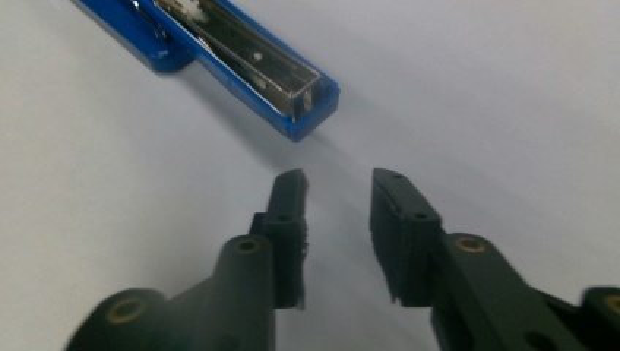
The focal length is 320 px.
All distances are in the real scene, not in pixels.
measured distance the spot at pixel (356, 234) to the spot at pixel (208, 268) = 6 cm.
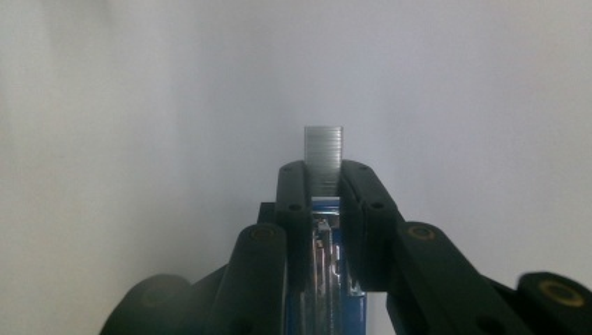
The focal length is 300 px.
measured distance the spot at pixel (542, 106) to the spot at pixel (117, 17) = 26 cm.
